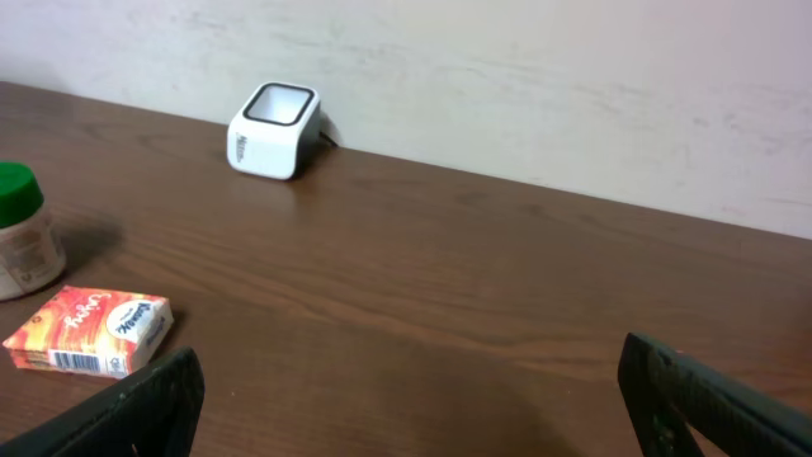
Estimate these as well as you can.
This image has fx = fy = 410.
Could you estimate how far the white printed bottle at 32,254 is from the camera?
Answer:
0.289 m
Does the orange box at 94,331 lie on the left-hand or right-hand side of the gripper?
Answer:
Left
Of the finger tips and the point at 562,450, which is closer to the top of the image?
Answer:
The finger tips
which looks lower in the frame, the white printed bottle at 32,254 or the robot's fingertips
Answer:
The robot's fingertips
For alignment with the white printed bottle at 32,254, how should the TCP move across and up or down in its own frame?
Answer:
0.264 m left, then 0.067 m down
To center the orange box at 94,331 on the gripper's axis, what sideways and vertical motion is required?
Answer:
0.189 m left, then 0.090 m down
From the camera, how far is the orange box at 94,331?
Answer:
0.249 m
